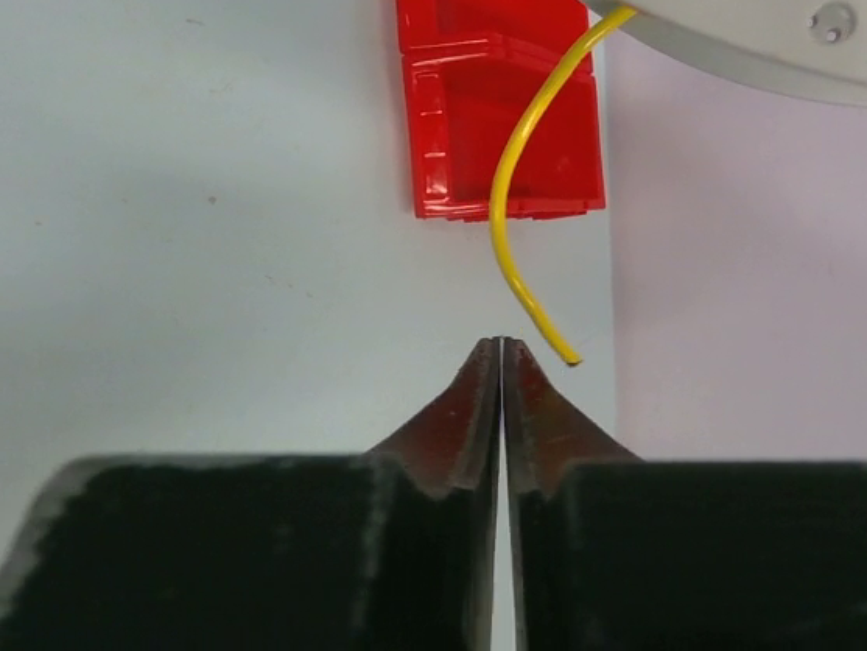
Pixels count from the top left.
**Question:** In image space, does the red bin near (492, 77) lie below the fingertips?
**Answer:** No.

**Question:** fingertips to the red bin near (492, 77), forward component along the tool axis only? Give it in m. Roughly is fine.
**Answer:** 0.35 m.

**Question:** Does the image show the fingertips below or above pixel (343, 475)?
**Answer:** Above.

